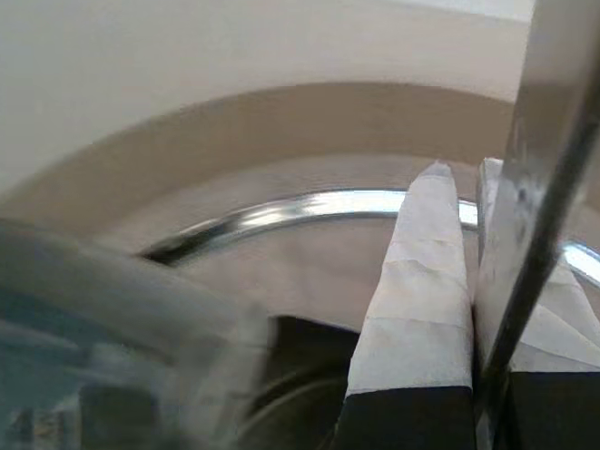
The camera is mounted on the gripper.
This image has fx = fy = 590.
distance camera the spot at pixel (275, 207)
I need it in m. 0.189 metres, roughly.
So how far away from us is the spot at pixel (74, 171) in this picture? I need it in m. Around 0.207 metres.
So how far is the spot at pixel (275, 207) from the spot at pixel (338, 213)? I need it in m. Straight line: 0.019 metres.
Quick sanity check: the spot at pixel (54, 213) more than 0.5 metres out from the camera? nope
What distance separates the spot at pixel (54, 213) from the spot at pixel (74, 171)? I need it in m. The distance is about 0.015 metres.
